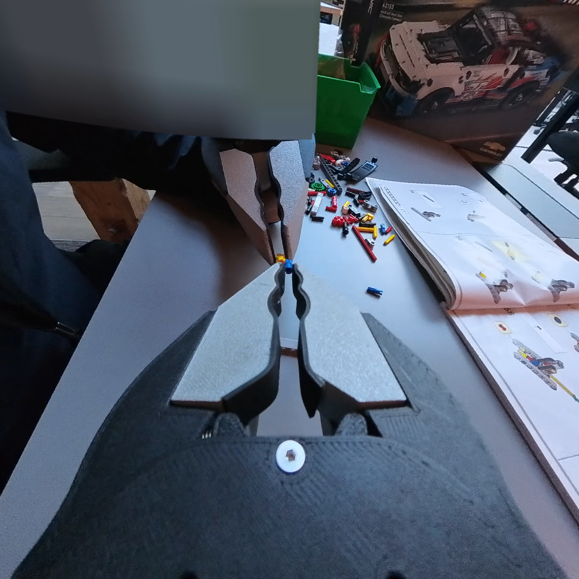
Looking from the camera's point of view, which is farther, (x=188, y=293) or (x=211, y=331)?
(x=188, y=293)

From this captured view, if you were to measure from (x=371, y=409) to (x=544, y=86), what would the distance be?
735 millimetres

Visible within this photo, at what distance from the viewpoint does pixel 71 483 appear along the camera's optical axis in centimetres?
13.7

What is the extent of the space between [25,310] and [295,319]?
0.215 m

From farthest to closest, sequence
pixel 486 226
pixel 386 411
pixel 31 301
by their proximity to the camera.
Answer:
pixel 486 226
pixel 31 301
pixel 386 411

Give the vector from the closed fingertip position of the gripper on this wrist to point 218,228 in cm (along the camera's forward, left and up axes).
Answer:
(13.7, 8.4, 5.9)

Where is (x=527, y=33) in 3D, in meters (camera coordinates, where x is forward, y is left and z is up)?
(0.432, -0.424, 0.456)

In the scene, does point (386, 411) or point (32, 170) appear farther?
point (32, 170)

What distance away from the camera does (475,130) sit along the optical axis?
1.789 feet

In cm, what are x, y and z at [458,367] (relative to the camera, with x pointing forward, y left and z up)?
(21.7, -15.1, -6.9)

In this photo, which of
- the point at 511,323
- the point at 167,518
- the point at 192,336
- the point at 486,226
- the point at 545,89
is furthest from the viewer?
the point at 545,89

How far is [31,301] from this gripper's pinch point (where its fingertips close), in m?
0.214

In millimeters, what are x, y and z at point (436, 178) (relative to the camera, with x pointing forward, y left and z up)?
(456, -277, 209)

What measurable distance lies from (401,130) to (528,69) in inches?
8.87

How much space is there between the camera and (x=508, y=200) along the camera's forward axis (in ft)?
1.428

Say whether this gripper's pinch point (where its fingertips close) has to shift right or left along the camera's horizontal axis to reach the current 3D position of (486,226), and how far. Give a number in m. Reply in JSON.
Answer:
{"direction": "right", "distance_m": 0.284}

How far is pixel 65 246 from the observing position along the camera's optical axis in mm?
1119

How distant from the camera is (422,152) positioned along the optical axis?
0.528 meters

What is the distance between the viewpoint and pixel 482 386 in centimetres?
20.9

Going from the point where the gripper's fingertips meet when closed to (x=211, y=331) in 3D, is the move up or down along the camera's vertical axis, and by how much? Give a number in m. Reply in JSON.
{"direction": "down", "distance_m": 0.029}

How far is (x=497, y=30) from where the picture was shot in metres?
0.447

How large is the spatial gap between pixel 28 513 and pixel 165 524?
0.166m

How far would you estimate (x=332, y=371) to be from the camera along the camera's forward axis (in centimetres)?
7.2

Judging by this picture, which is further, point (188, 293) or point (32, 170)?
point (32, 170)

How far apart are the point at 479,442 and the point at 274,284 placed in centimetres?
8.5

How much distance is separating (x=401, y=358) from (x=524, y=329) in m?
0.266

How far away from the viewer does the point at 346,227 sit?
0.313 metres
